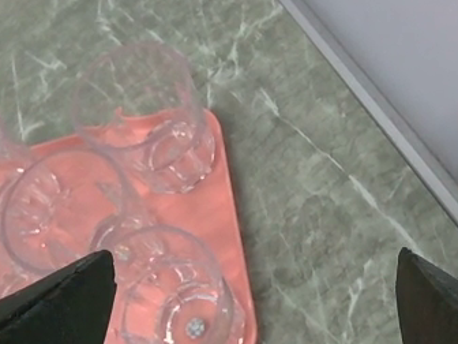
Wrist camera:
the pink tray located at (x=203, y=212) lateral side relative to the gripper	left
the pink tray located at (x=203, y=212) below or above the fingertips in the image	above
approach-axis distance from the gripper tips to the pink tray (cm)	16.9
